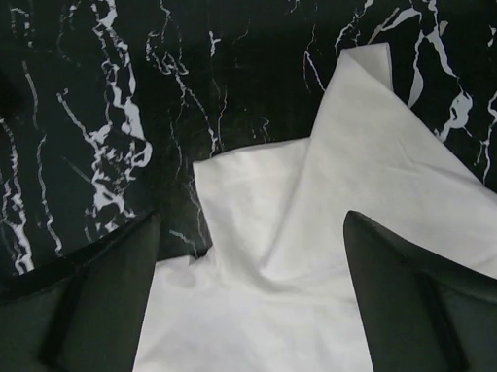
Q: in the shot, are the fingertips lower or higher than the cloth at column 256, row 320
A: higher
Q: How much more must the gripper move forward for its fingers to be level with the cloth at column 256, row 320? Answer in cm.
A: 1.7 cm
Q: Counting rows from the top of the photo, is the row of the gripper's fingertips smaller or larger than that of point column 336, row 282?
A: smaller
